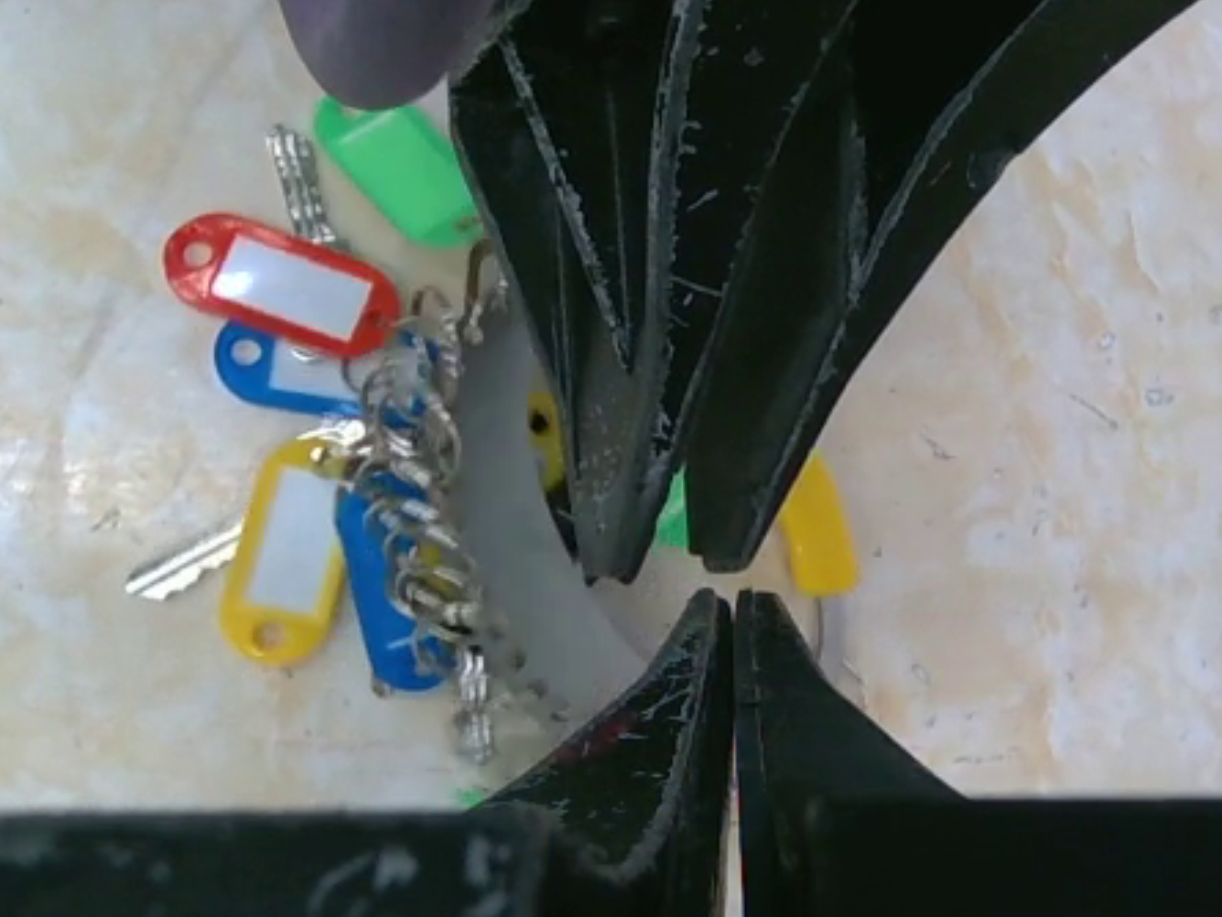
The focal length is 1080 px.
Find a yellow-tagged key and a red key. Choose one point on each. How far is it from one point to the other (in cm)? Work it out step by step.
Yellow-tagged key: pixel (284, 588), depth ≈ 22.7 cm
Red key: pixel (234, 267), depth ≈ 22.9 cm
Gap in the image plane ≈ 6.9 cm
Depth gap = 22.9 − 22.7 = 0.2 cm
Distance = √(gap in the image plane² + depth gap²) = √(6.9² + 0.2²) = 6.9 cm
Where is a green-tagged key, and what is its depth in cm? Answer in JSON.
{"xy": [394, 155], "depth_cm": 23.4}
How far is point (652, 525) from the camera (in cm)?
16.1
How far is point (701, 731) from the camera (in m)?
0.094
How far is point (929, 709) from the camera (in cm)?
29.0
